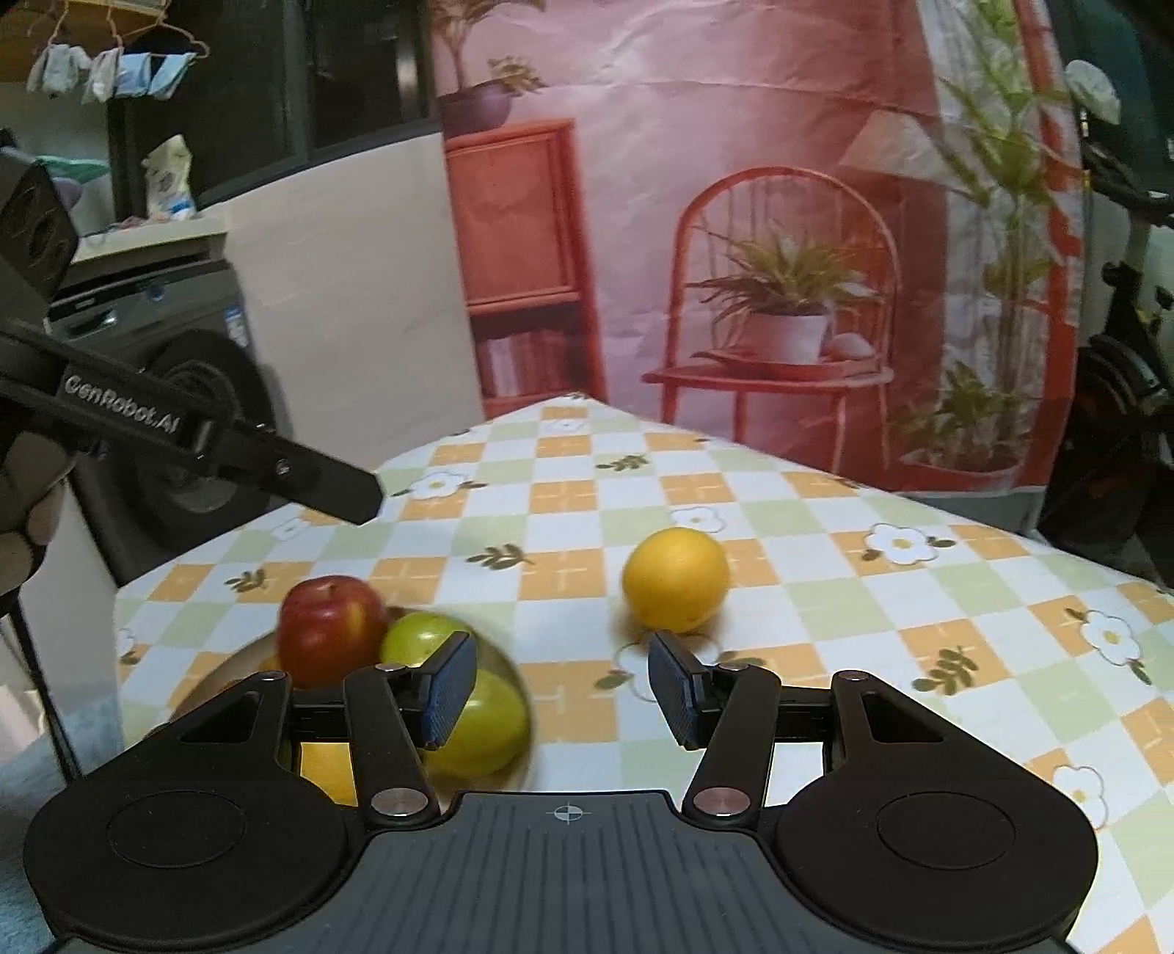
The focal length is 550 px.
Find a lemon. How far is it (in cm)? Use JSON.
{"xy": [674, 581], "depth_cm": 26.7}
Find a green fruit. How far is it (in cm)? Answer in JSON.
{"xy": [486, 740], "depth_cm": 19.4}
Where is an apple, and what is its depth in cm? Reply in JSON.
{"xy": [332, 621], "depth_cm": 23.6}
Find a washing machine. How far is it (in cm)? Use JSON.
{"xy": [165, 312], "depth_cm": 83.4}
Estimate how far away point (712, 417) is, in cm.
89.0
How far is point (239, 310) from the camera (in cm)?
108.9
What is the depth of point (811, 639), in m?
0.271
